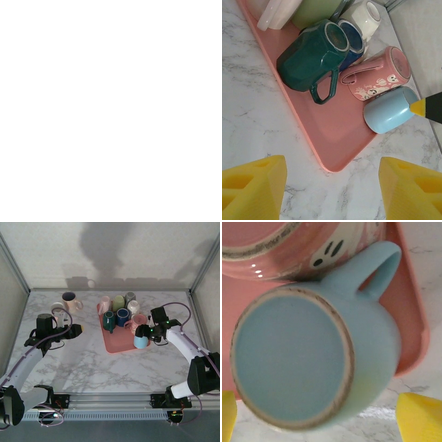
<question>Give the two-axis move, ignoring depth, that centers the gripper on the pink mug at (266, 227). Give it in inches. Roughly is fine.</question>
<answer>Left 1 inch, up 3 inches</answer>
